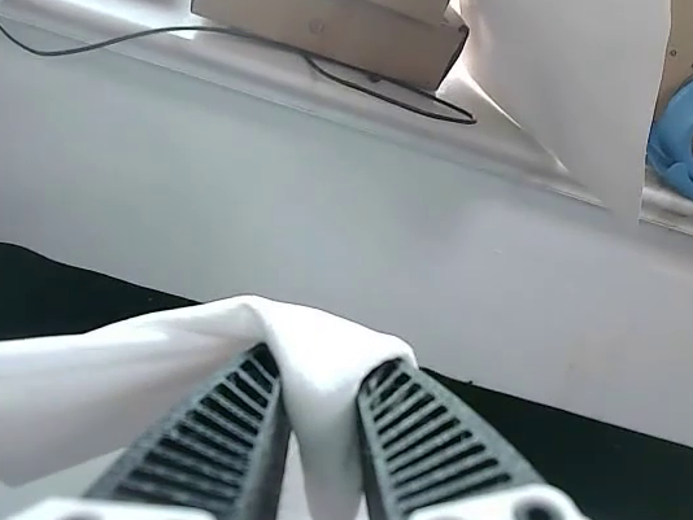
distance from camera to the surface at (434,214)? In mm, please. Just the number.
487

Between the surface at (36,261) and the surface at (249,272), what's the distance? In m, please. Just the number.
0.220

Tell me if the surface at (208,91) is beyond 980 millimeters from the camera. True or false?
false

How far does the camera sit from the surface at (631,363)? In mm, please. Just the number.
551

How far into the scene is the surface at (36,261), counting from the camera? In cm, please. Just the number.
58.7

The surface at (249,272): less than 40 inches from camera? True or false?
true

